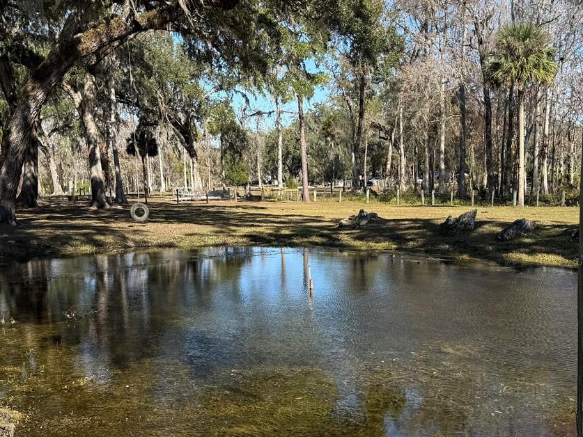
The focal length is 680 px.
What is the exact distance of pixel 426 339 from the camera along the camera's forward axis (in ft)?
33.2

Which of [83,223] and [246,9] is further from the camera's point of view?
[83,223]

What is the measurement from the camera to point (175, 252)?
72.3 ft

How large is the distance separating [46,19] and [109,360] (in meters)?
14.8

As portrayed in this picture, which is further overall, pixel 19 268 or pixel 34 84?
pixel 34 84

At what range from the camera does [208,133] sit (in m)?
49.3

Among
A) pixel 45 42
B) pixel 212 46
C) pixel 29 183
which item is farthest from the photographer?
pixel 29 183

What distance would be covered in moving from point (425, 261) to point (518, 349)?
9.90m

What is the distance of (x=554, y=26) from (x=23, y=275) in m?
33.9

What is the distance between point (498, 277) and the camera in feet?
52.4

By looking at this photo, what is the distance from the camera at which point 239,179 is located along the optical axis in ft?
215

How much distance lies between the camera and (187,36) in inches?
863

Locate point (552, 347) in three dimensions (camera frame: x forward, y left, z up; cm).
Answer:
(949, -377, -187)

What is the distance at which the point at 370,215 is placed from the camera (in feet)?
91.4

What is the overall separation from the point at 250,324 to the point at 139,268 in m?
7.88

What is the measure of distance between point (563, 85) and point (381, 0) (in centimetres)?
2983

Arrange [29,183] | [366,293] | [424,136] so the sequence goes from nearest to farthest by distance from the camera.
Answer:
[366,293] → [29,183] → [424,136]

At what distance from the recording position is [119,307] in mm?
13063

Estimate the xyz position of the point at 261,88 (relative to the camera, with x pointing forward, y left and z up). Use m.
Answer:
(23.20, 0.97, 4.30)

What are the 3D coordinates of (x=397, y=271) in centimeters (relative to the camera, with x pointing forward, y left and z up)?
(1738, -275, -139)

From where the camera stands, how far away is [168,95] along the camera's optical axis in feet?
124

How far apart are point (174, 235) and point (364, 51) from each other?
31.1 feet

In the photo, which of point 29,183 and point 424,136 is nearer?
point 29,183
